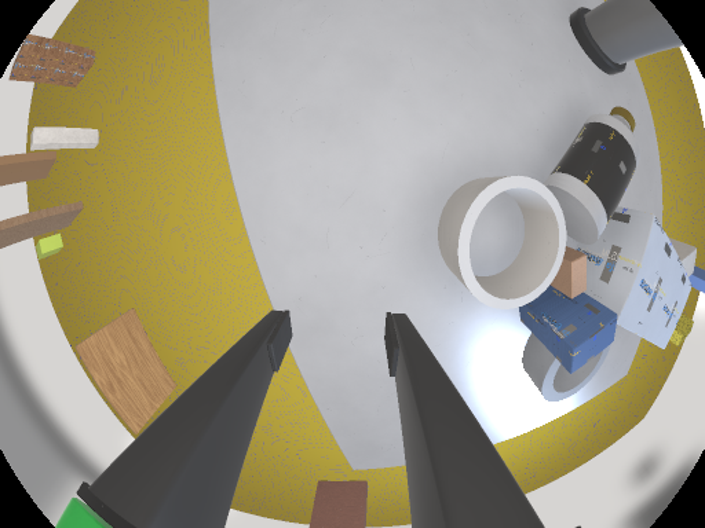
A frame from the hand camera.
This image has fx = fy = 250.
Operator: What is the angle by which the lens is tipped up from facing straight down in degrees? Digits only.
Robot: 17
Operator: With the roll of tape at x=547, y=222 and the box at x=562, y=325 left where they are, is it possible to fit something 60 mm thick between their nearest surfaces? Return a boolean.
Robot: false
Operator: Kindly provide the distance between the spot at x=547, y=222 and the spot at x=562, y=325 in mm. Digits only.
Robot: 79
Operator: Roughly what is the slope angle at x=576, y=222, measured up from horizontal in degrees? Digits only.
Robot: 90
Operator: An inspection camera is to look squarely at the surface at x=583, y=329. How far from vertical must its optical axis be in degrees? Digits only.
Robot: 90
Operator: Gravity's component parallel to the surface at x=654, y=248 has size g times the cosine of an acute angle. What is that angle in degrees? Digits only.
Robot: 89
